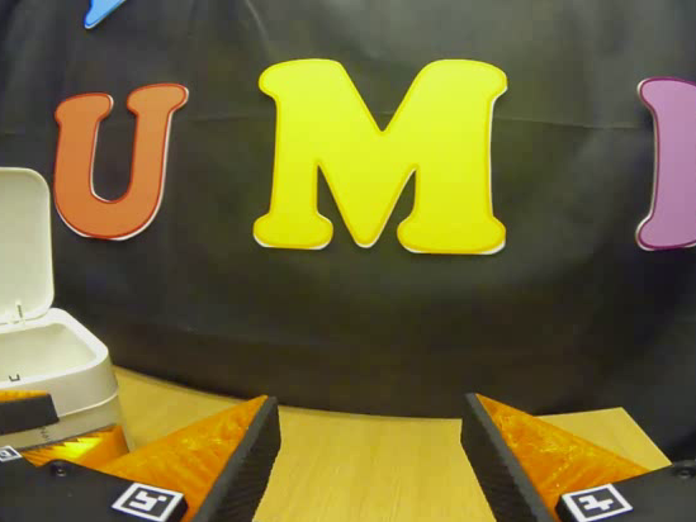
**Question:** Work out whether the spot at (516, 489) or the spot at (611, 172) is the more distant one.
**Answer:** spot at (611, 172)

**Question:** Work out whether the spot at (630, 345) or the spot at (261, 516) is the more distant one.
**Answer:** spot at (630, 345)

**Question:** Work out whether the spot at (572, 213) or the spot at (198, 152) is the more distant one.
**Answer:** spot at (198, 152)

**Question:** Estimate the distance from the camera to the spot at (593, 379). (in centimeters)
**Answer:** 57

